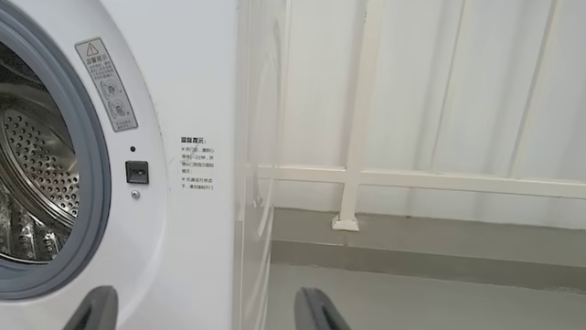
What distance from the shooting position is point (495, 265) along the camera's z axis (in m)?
1.26

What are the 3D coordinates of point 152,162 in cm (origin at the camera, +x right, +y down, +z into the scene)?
(-13.0, -0.5, 41.3)

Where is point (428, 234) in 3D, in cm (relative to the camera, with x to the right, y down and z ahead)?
(38.1, 20.6, 139.4)

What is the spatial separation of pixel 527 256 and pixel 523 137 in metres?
0.31

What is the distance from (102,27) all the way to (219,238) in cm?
20.7

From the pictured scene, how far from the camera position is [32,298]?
46.5 cm

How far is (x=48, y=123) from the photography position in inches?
30.99

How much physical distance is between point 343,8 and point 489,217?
754 mm

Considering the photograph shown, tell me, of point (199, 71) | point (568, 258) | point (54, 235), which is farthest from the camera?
point (568, 258)

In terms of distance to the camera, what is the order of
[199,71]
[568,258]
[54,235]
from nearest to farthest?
[199,71]
[54,235]
[568,258]

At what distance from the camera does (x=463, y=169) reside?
1478 mm

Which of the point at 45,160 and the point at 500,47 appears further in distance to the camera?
the point at 500,47

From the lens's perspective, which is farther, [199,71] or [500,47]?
[500,47]

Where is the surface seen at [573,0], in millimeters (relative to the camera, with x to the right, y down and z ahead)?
(678, -392, 1371)

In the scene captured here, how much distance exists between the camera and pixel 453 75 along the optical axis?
1.37 m

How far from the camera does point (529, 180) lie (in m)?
1.36

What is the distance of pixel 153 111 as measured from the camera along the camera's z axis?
0.40m

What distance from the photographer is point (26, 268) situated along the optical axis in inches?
20.51

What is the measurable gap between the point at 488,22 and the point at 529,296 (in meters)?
0.72

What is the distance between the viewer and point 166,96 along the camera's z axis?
15.05 inches

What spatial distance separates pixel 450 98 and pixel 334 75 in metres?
0.32

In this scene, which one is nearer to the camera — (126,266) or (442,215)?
(126,266)

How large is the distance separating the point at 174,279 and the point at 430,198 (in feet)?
4.02
